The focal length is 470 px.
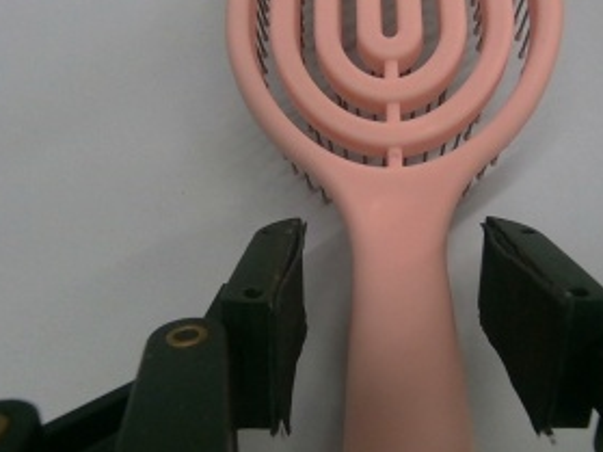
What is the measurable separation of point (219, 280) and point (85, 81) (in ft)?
0.236

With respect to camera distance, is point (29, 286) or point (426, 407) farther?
point (29, 286)

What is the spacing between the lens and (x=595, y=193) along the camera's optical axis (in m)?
0.123

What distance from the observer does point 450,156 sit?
99mm

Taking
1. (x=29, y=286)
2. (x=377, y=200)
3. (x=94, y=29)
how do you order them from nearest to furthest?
(x=377, y=200)
(x=29, y=286)
(x=94, y=29)

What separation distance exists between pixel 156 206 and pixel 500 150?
8.7 centimetres

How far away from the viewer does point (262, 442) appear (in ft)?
0.356

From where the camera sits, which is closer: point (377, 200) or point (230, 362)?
point (230, 362)

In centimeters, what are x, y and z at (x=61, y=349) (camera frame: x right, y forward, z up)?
(-5.7, 11.8, -3.0)

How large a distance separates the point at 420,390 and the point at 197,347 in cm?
4.3

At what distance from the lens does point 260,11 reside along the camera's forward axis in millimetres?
116

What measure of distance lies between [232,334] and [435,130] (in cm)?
6.0

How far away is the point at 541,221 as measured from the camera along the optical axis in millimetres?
121

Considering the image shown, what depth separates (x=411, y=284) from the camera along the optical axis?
0.302 ft

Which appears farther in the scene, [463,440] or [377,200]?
[377,200]

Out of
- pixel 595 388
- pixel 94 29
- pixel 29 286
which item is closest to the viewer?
pixel 595 388

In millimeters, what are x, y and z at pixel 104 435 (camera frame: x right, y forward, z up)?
(-26, 66, -28)

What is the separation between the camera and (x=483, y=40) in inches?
3.89

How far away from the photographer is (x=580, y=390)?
67 mm

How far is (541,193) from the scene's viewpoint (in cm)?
12.4

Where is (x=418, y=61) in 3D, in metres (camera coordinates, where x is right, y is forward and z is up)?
(0.028, 0.109, 0.039)

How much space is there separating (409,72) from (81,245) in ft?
0.305

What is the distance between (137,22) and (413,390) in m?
0.131
